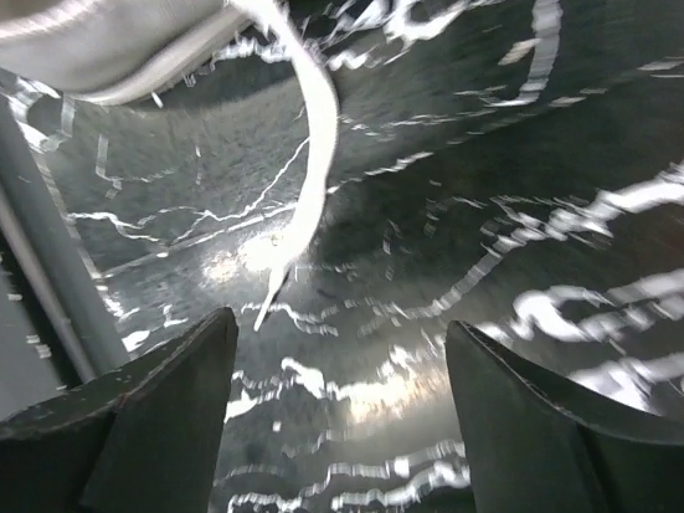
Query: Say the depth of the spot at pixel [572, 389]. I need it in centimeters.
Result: approximately 9.1 centimeters
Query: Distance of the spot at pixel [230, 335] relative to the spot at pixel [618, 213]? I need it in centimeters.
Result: approximately 14.7 centimeters
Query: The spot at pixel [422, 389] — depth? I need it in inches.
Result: approximately 8.2 inches
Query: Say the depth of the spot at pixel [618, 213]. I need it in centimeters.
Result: approximately 18.0 centimeters
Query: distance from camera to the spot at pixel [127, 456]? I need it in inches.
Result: approximately 3.0 inches
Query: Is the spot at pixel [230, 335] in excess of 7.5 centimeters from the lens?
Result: yes
